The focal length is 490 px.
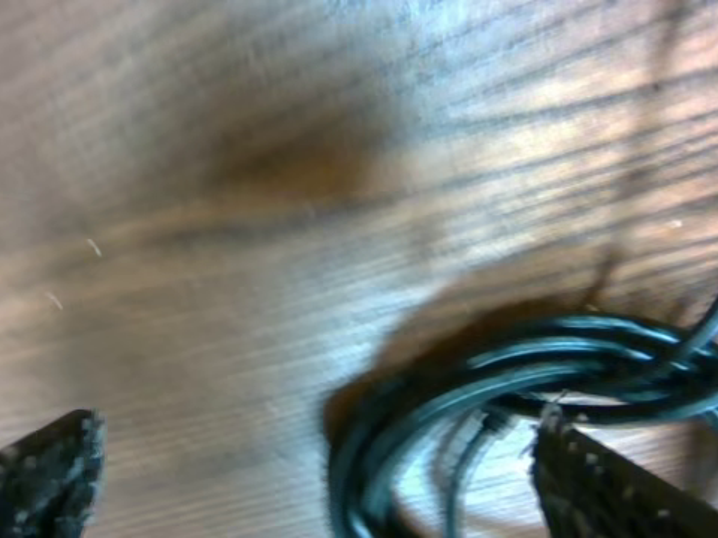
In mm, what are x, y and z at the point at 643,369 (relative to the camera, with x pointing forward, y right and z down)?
(128, 72, 26)

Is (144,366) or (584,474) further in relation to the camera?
(144,366)

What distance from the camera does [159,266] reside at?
12.2 cm

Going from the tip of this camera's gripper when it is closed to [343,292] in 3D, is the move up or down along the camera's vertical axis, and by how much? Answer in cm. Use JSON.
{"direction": "up", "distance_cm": 2.8}

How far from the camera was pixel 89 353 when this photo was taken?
129 millimetres

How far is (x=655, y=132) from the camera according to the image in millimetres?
119

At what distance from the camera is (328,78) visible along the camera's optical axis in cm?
11.0

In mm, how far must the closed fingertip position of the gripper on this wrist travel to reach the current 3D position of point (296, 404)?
45

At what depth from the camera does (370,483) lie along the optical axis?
13.9 centimetres

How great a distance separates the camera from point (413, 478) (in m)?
0.15

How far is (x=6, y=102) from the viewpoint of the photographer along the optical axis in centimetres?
10.7

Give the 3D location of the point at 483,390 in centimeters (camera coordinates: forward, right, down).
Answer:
(12.9, 3.2, 3.2)

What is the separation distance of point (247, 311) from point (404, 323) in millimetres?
42

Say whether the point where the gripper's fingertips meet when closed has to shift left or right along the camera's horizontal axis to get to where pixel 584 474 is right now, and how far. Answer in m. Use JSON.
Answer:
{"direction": "right", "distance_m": 0.044}

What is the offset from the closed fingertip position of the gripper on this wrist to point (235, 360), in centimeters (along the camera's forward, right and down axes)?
(3.8, -2.6, -0.8)

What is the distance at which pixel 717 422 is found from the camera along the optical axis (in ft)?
0.44

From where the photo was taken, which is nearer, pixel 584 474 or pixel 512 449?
pixel 584 474

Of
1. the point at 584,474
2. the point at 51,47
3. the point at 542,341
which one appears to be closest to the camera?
the point at 584,474

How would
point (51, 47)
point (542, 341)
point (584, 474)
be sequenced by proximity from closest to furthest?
point (584, 474)
point (51, 47)
point (542, 341)

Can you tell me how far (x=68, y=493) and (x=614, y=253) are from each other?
0.13m

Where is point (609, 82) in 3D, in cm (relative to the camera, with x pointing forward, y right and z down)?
(11.4, 5.7, -4.3)

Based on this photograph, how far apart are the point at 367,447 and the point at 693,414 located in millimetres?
83

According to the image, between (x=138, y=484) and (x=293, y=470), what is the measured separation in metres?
0.05

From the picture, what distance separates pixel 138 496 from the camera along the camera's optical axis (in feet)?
0.48

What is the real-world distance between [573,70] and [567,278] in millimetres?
51

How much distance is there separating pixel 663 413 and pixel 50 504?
138mm
